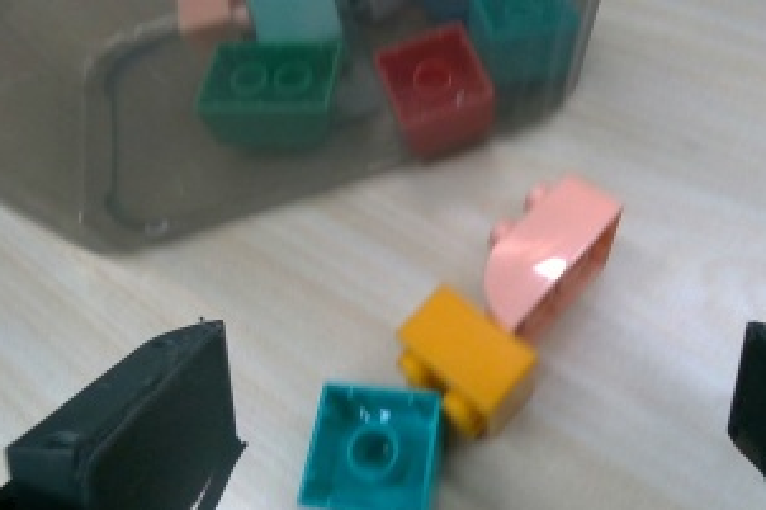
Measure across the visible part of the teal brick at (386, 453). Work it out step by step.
Real size ≈ 3.3 cm
Opposite edges: (310, 438), (439, 464)
Size in pixels = √((439 - 310)² + (464 - 438)²) = 132 px
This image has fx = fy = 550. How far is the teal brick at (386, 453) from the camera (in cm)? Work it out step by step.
Distance = focal length × real size / size in pixels = 550 × 3.3 / 132 = 13.8 cm
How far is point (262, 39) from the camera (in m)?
0.14
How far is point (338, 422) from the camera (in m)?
0.15
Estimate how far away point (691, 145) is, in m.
0.19
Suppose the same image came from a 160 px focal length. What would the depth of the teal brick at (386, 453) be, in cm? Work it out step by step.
Distance = focal length × real size / size in pixels = 160 × 3.3 / 132 = 4.0 cm
